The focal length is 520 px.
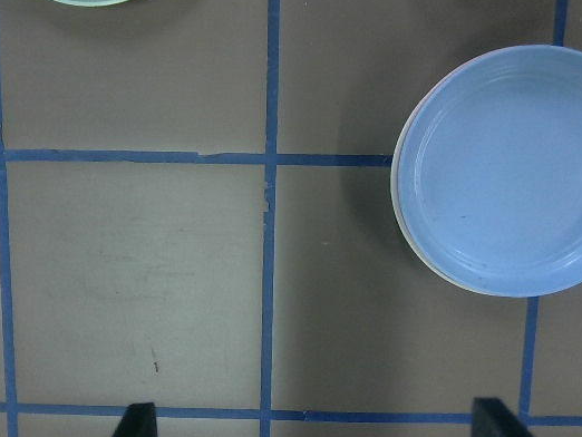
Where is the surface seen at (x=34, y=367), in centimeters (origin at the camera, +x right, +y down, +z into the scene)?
(-24.1, 14.0, 47.4)

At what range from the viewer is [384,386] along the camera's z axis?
19.04 inches

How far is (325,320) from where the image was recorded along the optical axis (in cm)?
47.5

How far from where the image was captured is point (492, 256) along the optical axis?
460mm

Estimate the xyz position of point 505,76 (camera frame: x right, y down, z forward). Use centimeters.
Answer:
(17.6, -11.7, 43.5)

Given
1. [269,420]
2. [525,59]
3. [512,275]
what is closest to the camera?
[525,59]

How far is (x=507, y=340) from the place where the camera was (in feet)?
1.578

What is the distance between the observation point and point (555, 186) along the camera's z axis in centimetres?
45.7

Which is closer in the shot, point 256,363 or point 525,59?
point 525,59

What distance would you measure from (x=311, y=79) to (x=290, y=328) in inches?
8.79

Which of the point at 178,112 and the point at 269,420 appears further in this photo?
the point at 269,420

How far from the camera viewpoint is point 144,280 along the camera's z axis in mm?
466

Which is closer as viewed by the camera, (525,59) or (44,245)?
(525,59)

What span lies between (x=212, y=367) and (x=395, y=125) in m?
0.275

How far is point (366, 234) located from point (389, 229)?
0.021 metres

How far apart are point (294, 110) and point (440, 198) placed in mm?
148

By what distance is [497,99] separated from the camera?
44.4 cm

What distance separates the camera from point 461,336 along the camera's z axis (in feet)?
1.573

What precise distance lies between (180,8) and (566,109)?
0.337 m

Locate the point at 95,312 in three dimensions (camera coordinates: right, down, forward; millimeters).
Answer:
(-180, 87, 469)

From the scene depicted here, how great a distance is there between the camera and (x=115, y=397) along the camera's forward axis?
18.89 inches

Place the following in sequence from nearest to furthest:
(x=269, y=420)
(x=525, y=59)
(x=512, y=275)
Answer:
1. (x=525, y=59)
2. (x=512, y=275)
3. (x=269, y=420)

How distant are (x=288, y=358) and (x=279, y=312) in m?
0.045
